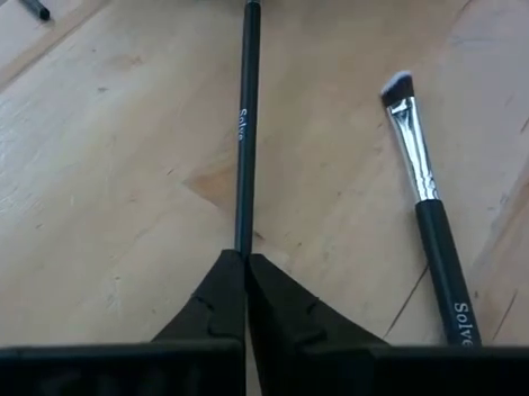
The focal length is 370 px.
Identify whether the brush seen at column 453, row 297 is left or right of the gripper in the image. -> I'm going with right.
